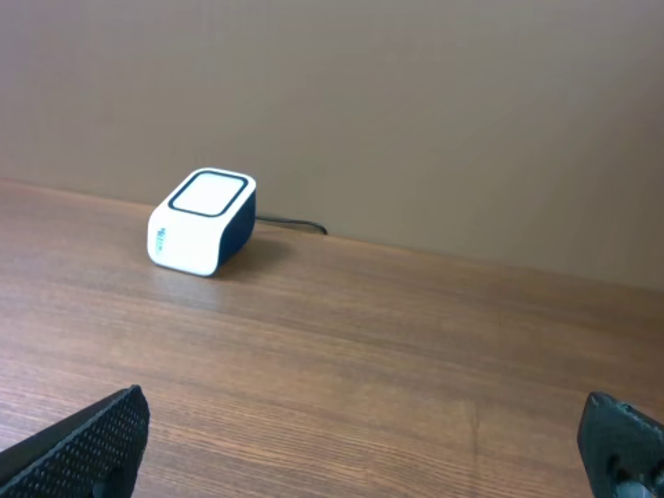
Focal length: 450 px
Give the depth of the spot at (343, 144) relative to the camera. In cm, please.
58.9
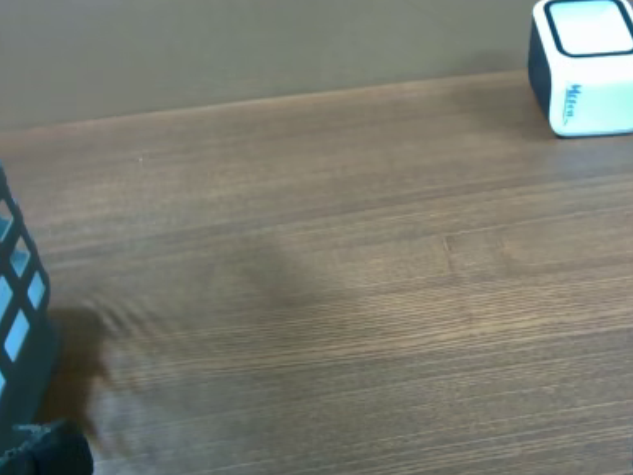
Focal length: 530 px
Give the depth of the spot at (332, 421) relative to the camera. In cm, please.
26.4
